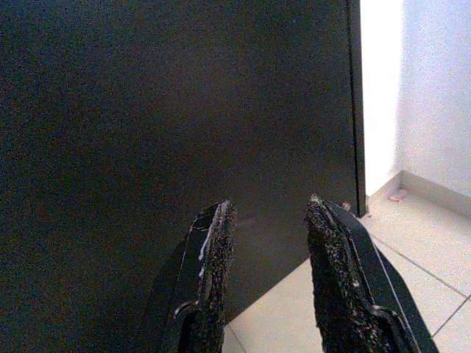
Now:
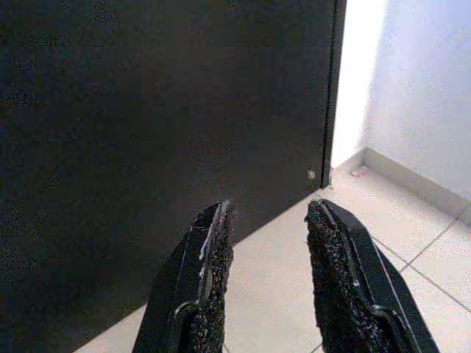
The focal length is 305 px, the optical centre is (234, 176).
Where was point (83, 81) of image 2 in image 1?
[119, 158]
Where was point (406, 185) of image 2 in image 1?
[452, 207]
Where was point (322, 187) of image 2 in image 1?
[360, 216]
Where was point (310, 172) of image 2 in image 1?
[344, 204]
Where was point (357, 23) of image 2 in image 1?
[377, 54]
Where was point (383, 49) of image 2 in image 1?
[408, 73]
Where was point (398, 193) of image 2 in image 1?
[444, 216]
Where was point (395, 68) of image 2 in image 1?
[424, 90]
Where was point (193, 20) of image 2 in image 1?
[213, 86]
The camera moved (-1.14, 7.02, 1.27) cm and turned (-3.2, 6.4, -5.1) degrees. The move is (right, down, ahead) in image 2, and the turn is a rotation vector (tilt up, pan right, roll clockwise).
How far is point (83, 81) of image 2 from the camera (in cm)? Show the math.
Same point in image 1: (119, 158)
Lens distortion: small
Corrected for the turn = (119, 158) rotated by (3.2, -6.4, 5.1) degrees = (80, 127)
Parallax in y = 127 - 81 = 46 px
Pixels from centre = 127 - 176 = -49 px
Depth = (focal length × move down - pixels from centre × move ahead) / parallax = (305 × 7.02 - (-49) × 1.27) / 46 = (2141.1 - (-62.23)) / 46 = 2203.33 / 46 = 47.9 cm
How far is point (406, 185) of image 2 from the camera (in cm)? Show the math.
Same point in image 1: (452, 207)
Lens distortion: small
Corrected for the turn = (452, 207) rotated by (3.2, -6.4, 5.1) degrees = (401, 205)
Parallax in y = 205 - 185 = 20 px
Pixels from centre = 205 - 176 = 29 px
Depth = (focal length × move down - pixels from centre × move ahead) / parallax = (305 × 7.02 - 29 × 1.27) / 20 = (2141.1 - 36.83) / 20 = 2104.27 / 20 = 105.2 cm
